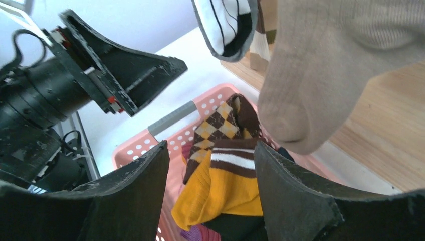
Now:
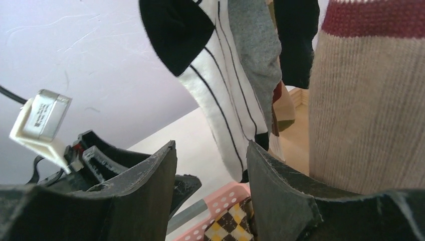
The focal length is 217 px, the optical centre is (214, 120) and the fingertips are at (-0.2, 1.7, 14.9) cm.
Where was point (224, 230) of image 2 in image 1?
[212, 127]
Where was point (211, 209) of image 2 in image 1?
[200, 110]
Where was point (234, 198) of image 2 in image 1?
[222, 101]
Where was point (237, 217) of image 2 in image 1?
[224, 113]
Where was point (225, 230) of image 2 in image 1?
[213, 126]
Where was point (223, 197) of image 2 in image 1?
[211, 99]
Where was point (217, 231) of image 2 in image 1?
[206, 128]
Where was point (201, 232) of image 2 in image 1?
[192, 132]
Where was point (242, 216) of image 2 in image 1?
[229, 111]
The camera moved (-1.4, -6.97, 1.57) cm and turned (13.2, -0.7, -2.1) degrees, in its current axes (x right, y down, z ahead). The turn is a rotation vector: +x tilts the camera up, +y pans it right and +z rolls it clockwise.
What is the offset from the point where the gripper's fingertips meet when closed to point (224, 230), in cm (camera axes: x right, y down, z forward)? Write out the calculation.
In image 1: (212, 127)
Lens distortion: small
Without the rotation = (212, 127) rotated by (-13.2, 0.7, 2.1) degrees = (213, 178)
Disparity in y = 178 - 230 = -52 px
Pixels from centre = 178 - 120 = 58 px
Depth = (focal length * move down - pixels from centre * move ahead) / disparity = (217 * (-6.97) - 58 * 1.57) / (-52) = (-1512.49 - 91.06) / (-52) = -1603.55 / (-52) = 30.8 cm
Right of the camera = (x - centre x) * depth / focal length = (224 - 214) * 30.8 / 217 = 1.4 cm
Down from the camera = (y - centre y) * depth / focal length = (230 - 120) * 30.8 / 217 = 15.6 cm
From the fingertips = (right, down, depth) - fingertips = (1.4, 15.6, 30.8) - (-0.2, 1.7, 14.9) = (1.6, 13.9, 15.9) cm
If I closed now, would that point be between the fingertips? no
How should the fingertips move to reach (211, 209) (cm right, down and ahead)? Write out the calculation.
In image 1: (200, 110)
Lens distortion: small
Without the rotation = (200, 110) rotated by (-13.2, 0.7, 2.1) degrees = (202, 160)
Disparity in y = 160 - 209 = -49 px
Pixels from centre = 160 - 120 = 40 px
Depth = (focal length * move down - pixels from centre * move ahead) / disparity = (217 * (-6.97) - 40 * 1.57) / (-49) = (-1512.49 - 62.8) / (-49) = -1575.29 / (-49) = 32.1 cm
Right of the camera = (x - centre x) * depth / focal length = (211 - 214) * 32.1 / 217 = -0.4 cm
Down from the camera = (y - centre y) * depth / focal length = (209 - 120) * 32.1 / 217 = 13.2 cm
From the fingertips = (right, down, depth) - fingertips = (-0.4, 13.2, 32.1) - (-0.2, 1.7, 14.9) = (-0.2, 11.5, 17.2) cm
If I closed now, would that point be between the fingertips? no
